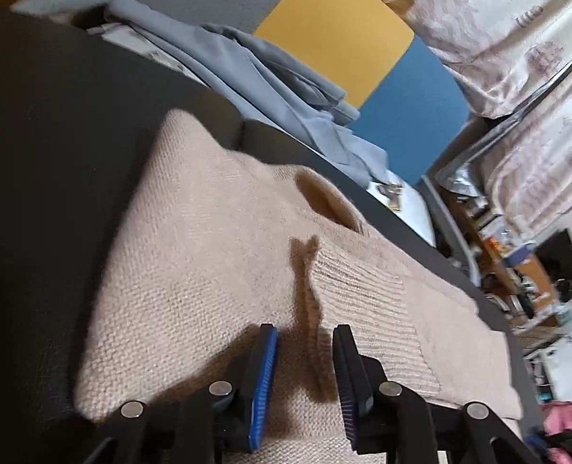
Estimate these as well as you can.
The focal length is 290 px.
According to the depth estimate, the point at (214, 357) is 0.09 metres from the camera.
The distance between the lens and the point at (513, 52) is 0.71 metres.
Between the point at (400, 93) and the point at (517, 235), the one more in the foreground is the point at (400, 93).
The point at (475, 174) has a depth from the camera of 1.17 metres.
